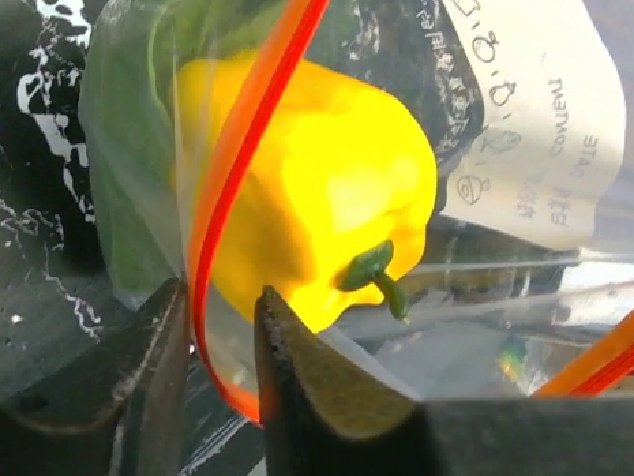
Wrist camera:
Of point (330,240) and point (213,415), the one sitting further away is point (213,415).
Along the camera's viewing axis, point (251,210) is sixteen centimetres out.
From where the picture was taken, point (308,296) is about seventeen centimetres away.
